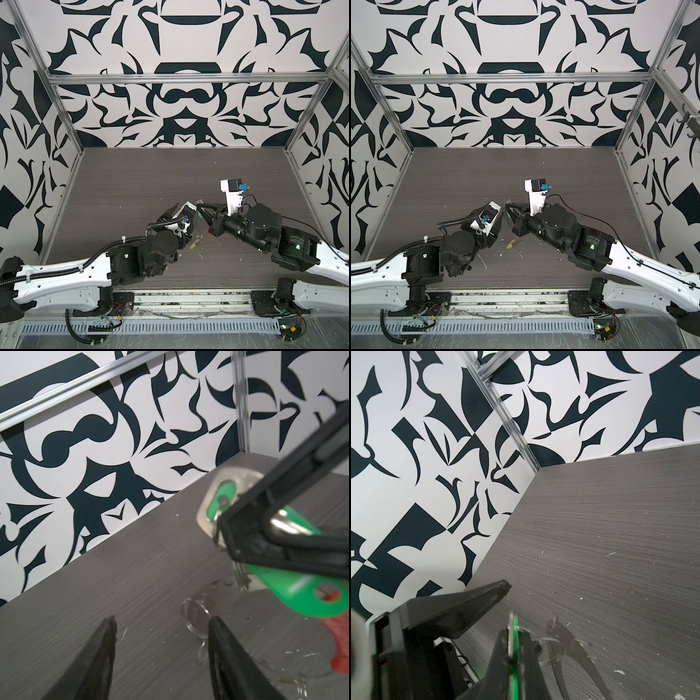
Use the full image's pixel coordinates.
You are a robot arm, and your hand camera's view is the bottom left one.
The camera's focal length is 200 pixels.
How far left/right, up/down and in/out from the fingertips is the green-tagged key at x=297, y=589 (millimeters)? 43 right, 42 up, 17 back
